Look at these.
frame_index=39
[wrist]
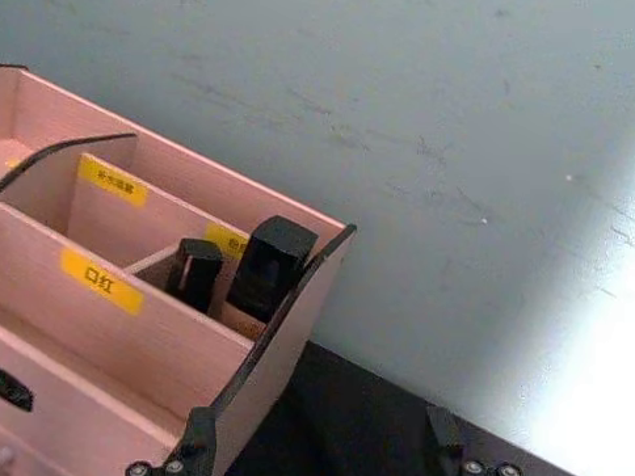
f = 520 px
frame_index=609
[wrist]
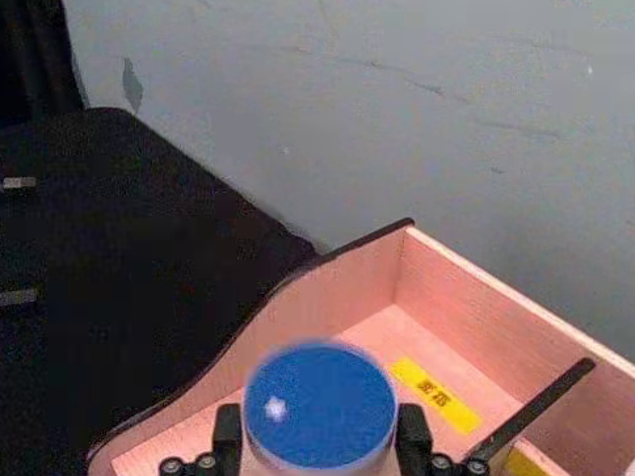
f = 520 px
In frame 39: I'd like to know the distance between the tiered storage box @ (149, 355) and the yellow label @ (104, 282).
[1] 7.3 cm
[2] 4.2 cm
2
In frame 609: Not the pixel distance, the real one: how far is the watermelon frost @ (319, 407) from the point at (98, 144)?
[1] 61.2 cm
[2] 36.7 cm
1
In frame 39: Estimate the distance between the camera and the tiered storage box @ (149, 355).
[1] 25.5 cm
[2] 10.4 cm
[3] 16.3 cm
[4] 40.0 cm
1
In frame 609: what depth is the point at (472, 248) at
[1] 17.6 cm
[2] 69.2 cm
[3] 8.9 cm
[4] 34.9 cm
4
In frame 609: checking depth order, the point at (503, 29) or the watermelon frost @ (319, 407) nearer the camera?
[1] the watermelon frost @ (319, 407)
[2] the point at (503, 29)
1
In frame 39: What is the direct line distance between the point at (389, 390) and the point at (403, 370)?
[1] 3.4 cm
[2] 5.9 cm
1
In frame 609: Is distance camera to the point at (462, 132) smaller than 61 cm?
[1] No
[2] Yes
2
